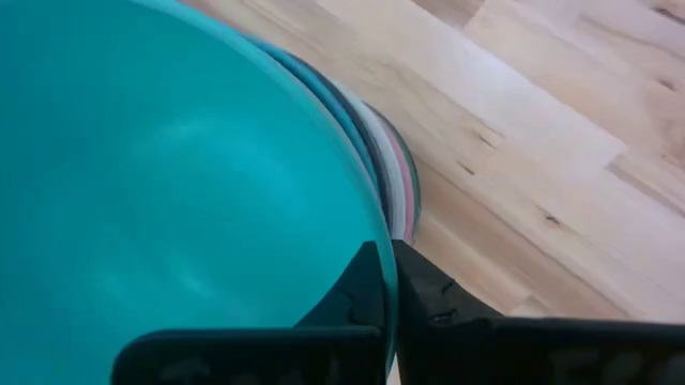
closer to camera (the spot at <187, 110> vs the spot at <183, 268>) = spot at <187, 110>
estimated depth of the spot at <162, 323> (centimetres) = 13.6
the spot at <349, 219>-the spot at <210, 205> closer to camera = spot at <349, 219>
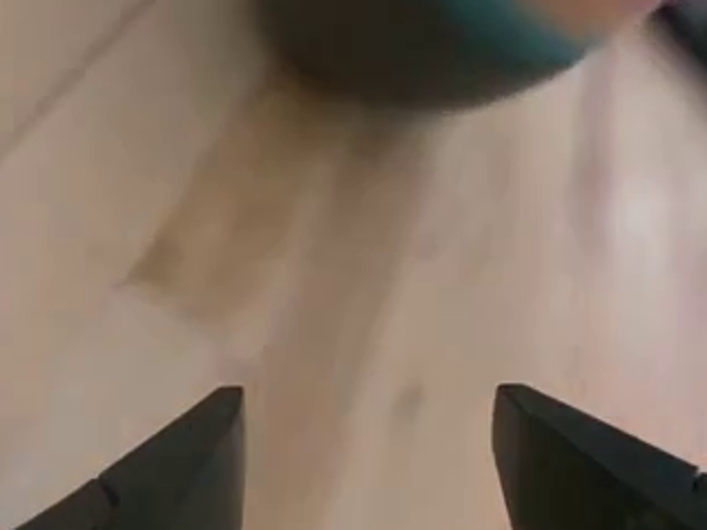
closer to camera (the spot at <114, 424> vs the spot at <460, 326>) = spot at <114, 424>
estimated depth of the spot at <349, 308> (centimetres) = 24.5
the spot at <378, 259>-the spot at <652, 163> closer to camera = spot at <378, 259>
